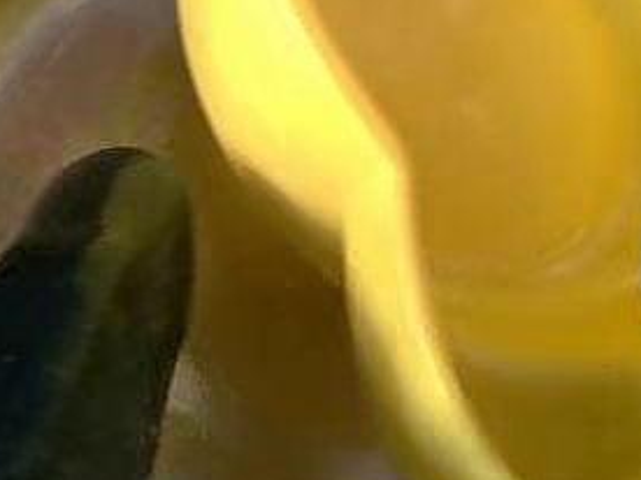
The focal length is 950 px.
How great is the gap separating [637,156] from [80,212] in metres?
0.11

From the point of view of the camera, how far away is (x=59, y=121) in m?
0.14

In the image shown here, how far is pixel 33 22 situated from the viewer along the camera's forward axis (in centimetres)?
14.0

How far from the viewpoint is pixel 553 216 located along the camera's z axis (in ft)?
0.50

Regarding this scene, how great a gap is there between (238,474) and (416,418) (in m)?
0.05

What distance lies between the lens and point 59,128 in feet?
0.45

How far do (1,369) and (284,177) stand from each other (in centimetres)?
4.0

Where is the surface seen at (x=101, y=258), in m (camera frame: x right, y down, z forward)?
(-0.018, 0.001, 0.076)

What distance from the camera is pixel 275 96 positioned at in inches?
3.63

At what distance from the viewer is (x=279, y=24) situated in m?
0.09

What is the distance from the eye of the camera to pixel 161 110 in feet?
0.47

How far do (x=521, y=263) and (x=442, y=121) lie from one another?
0.03m

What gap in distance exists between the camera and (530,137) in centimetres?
15.6

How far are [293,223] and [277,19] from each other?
24mm

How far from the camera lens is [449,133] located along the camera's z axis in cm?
15.2

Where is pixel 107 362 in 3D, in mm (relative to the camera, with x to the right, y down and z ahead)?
(-16, 9, 70)

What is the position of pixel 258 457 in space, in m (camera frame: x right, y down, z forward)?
(-0.008, 0.029, 0.131)

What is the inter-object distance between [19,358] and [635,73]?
0.430 ft
